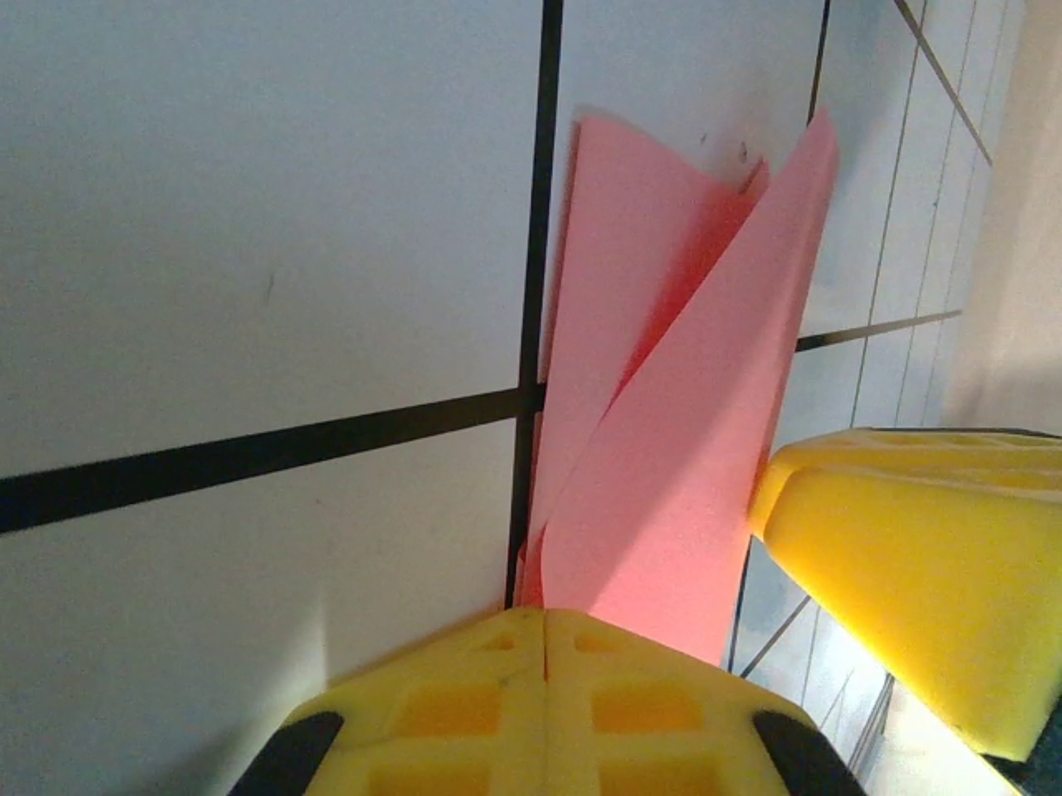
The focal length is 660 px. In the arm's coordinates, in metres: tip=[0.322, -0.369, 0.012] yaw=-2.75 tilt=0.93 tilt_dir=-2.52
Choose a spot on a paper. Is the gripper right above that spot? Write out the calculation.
Paper: at (647, 534)
Where the gripper would land: (514, 629)
Error right in the image: about 0.032 m
Error up in the image: about 0.003 m
Image right, in the arm's axes = (cos(yaw), sin(yaw)) = (cos(-2.75), sin(-2.75)) = (-0.924, -0.382)
Image up, in the arm's axes = (-sin(yaw), cos(yaw)) = (0.382, -0.924)
Move = error right * image right + error up * image up = 0.032 * (-0.924, -0.382) + 0.003 * (0.382, -0.924) = (-0.028, -0.015) m
Goal = tip + move = (0.322, -0.369) + (-0.028, -0.015) = (0.294, -0.384) m
Length of the move = sqrt((-0.028)^2 + (-0.015)^2) = 0.032 m
Lined up (within 0.02 m)? 0.032 >= 0.02, so no
